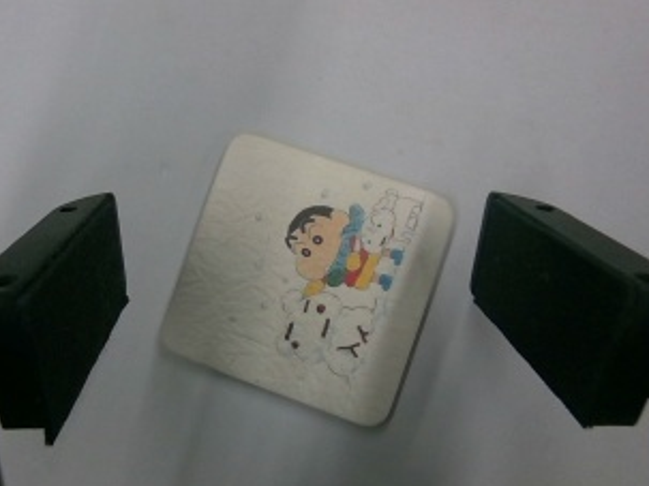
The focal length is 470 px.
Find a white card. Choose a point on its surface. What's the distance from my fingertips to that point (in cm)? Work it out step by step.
Where the fingertips would meet: at (307, 248), depth ≈ 11.2 cm
White card: at (318, 251), depth ≈ 11.5 cm
Ahead = object depth - fingertip depth = 11.5 - 11.2 = 0.3 cm
Right of the fingertips ≈ 0.3 cm
Down from the fingertips ≈ 0.1 cm
Total distance = sqrt(ahead^2 + right^2 + down^2) = sqrt(0.3^2 + 0.3^2 + 0.1^2) = 0.4 cm
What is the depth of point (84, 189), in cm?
12.6
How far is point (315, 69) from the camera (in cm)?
12.3
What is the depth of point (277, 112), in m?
0.123
